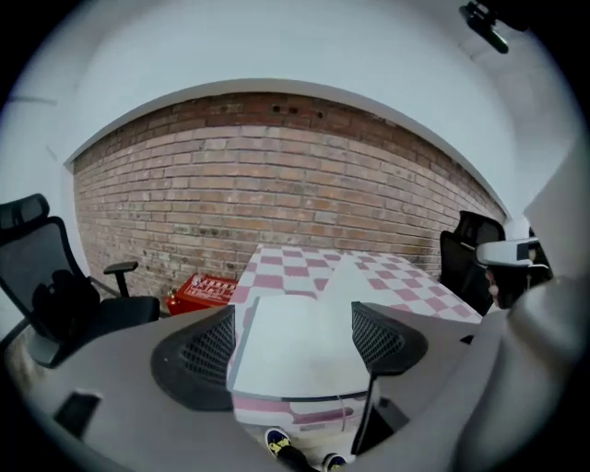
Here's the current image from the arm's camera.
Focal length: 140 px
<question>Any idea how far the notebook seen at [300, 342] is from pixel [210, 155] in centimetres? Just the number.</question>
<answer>76.0</answer>
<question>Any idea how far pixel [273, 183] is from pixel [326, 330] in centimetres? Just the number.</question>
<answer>56.6</answer>
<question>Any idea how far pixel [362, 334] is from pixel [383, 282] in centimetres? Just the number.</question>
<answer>46.5</answer>
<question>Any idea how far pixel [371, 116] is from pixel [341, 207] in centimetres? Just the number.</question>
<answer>48.6</answer>
